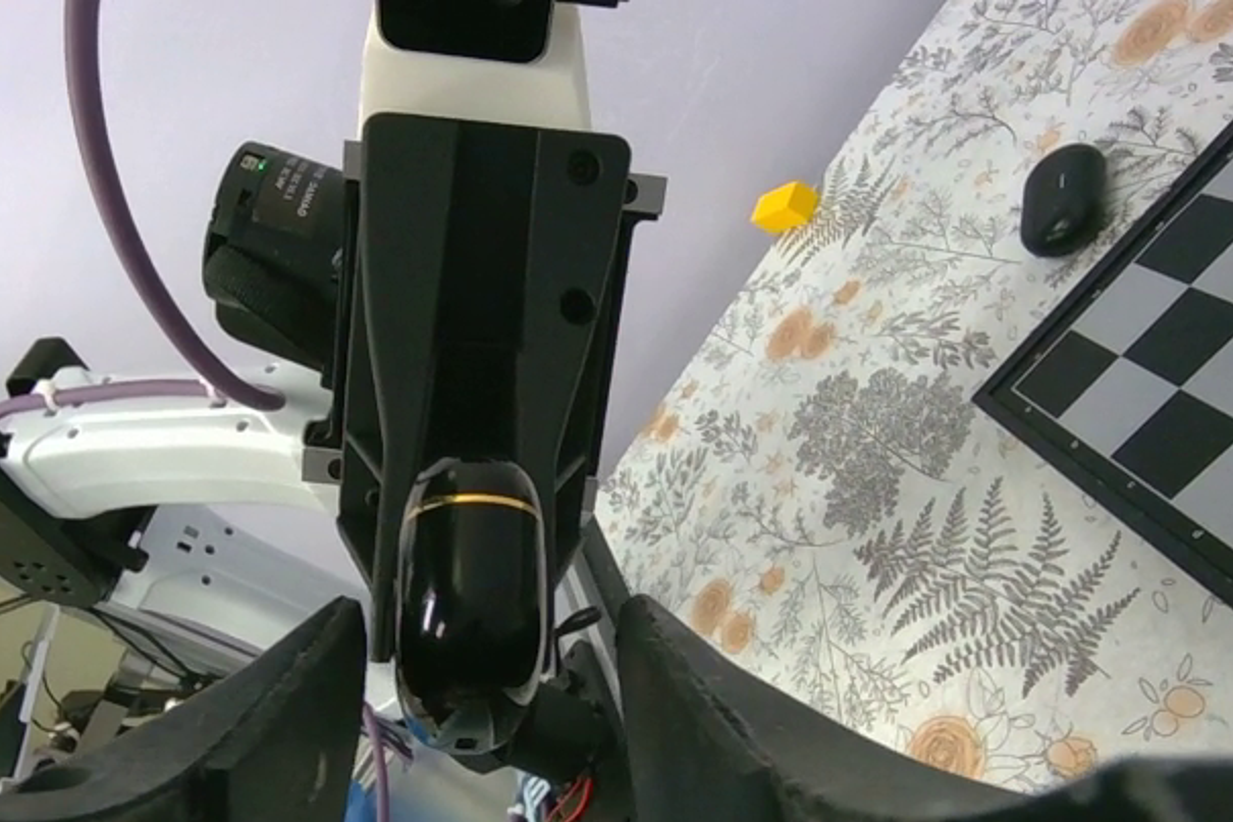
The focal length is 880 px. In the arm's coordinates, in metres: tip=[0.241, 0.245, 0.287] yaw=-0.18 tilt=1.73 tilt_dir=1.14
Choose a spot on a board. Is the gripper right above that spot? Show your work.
Board: pixel (1174, 386)
Spot straight below the gripper: right of the image
Gap right in the image ≈ 0.099 m (measured in the arm's xy plane; from this camera angle, the point appears left of the landing spot)
Gap up in the image ≈ 0.200 m
Image right, in the arm's axes = (cos(yaw), sin(yaw)) = (cos(-0.18), sin(-0.18)) = (0.984, -0.179)
Image up, in the arm's axes = (-sin(yaw), cos(yaw)) = (0.179, 0.984)
Move = gap right * image right + gap up * image up = 0.099 * (0.984, -0.179) + 0.200 * (0.179, 0.984) = (0.133, 0.179) m
Goal = tip + move = (0.241, 0.245) + (0.133, 0.179) = (0.374, 0.424) m
Distance to move = sqrt(0.133^2 + 0.179^2) = 0.223 m
Lined up (within 0.02 m)? 0.223 >= 0.02, so no
